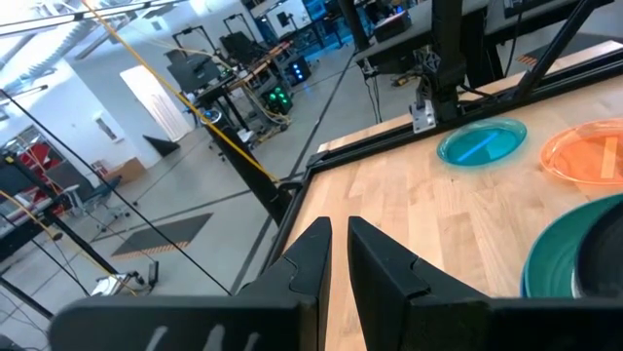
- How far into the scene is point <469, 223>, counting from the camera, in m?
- 0.467 m
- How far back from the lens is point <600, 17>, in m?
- 2.564 m
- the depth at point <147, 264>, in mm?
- 3166 mm
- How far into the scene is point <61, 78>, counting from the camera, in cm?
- 540.9 cm
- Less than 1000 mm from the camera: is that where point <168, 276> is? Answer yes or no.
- No
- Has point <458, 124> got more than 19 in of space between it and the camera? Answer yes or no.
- Yes
